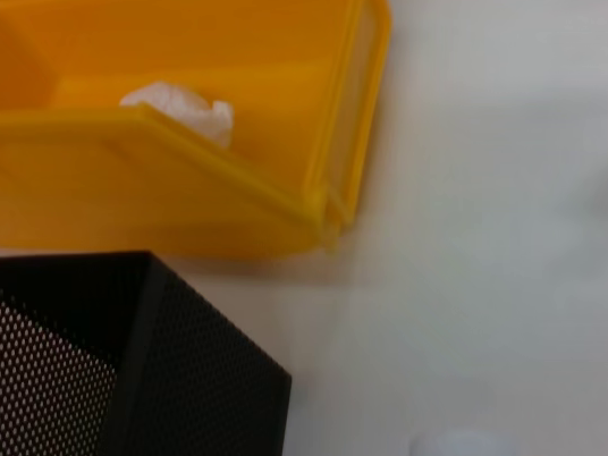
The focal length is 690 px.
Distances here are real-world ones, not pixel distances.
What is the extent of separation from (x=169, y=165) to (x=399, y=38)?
0.552ft

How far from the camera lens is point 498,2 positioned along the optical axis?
13.05 inches

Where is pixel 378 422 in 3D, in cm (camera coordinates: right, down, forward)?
(2.7, 7.2, 25.6)

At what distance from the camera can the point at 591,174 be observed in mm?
274

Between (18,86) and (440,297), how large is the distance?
0.25m

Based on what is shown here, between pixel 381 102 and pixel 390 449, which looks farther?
pixel 381 102

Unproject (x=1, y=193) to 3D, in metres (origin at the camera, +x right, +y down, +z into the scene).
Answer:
(-0.121, -0.014, 0.282)

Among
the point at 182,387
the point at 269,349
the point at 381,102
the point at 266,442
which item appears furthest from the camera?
the point at 381,102

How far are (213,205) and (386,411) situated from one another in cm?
9.9

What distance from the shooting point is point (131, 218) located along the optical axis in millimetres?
281

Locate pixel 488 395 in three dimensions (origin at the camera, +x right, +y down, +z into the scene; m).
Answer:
(0.066, 0.060, 0.247)

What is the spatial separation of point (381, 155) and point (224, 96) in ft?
0.32

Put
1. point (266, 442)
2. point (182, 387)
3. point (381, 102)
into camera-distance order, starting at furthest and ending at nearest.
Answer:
point (381, 102) > point (266, 442) > point (182, 387)

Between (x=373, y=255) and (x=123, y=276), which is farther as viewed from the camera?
(x=373, y=255)

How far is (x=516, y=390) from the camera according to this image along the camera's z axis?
0.803 feet

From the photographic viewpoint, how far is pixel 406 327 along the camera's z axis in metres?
0.27

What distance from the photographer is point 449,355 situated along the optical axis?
259 mm

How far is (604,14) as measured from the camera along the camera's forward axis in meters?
0.31

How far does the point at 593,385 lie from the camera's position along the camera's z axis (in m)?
0.24

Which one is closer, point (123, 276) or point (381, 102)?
point (123, 276)

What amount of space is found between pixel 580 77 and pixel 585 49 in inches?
0.61

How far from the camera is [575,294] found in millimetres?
254

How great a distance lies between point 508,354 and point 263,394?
90 millimetres
